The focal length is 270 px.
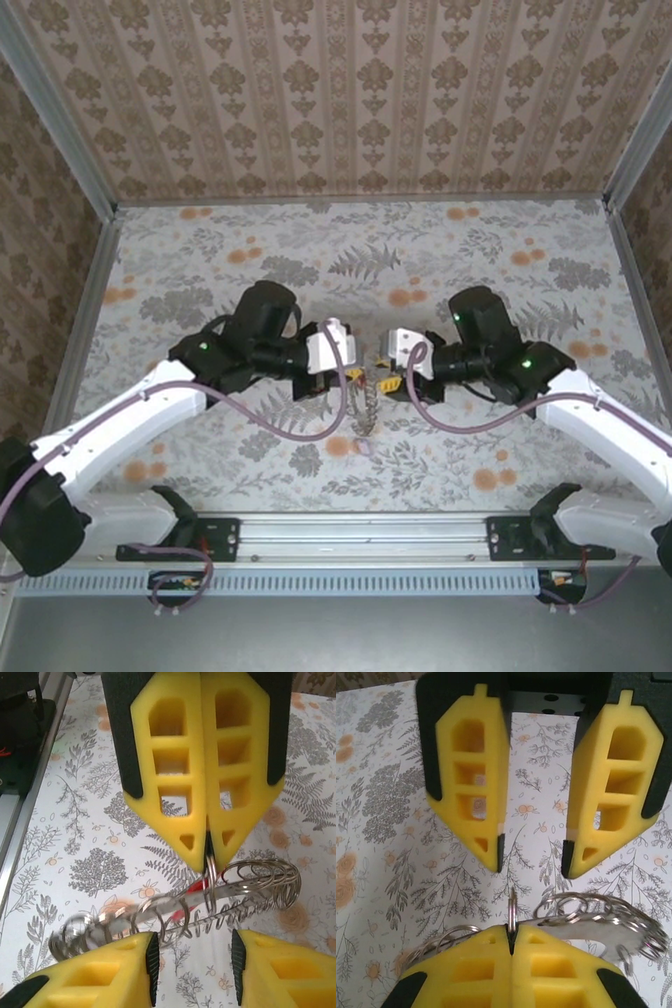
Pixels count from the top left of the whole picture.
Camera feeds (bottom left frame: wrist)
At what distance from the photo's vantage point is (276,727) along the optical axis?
0.078 meters

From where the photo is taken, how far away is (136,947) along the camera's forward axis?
7.9 centimetres

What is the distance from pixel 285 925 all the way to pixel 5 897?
0.993 feet

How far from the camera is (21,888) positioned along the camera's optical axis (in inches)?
11.82

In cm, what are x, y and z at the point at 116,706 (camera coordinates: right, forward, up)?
(-1.4, 7.6, 3.6)

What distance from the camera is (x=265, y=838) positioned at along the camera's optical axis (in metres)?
0.360

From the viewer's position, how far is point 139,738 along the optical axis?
79 millimetres

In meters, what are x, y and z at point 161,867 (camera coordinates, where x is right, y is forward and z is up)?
(-0.006, 0.325, -0.033)

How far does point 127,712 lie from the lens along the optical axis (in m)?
0.076

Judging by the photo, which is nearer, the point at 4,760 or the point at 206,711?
the point at 206,711

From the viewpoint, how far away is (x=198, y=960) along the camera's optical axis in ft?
0.895

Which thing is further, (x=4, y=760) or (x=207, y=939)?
(x=4, y=760)

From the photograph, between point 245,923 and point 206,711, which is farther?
point 245,923

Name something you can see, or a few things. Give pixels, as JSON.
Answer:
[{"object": "keyring", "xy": [246, 889]}]

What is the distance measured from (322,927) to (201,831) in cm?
28.7

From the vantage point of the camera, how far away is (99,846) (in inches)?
13.18

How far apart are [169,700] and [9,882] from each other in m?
0.295

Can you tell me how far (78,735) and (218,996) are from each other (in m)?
0.407
